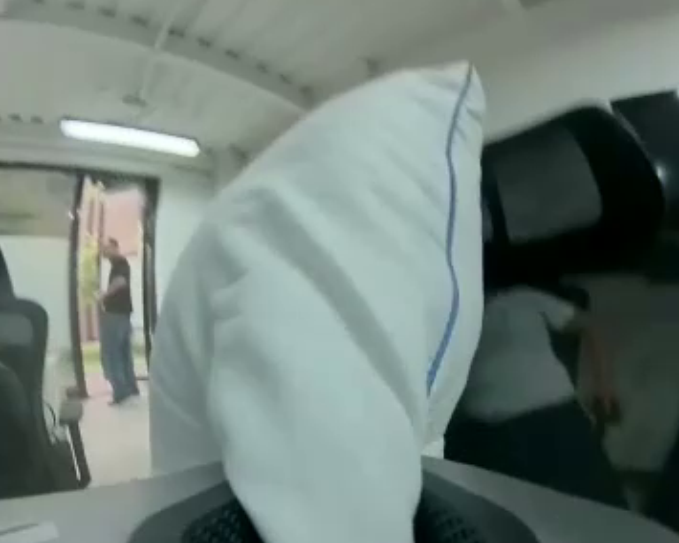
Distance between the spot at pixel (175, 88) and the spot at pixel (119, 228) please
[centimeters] 167 cm
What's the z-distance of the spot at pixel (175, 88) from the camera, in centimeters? 221 cm
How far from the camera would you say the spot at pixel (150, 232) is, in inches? 121 in
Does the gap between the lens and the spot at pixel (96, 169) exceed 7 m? no
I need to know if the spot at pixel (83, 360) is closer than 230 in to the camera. yes
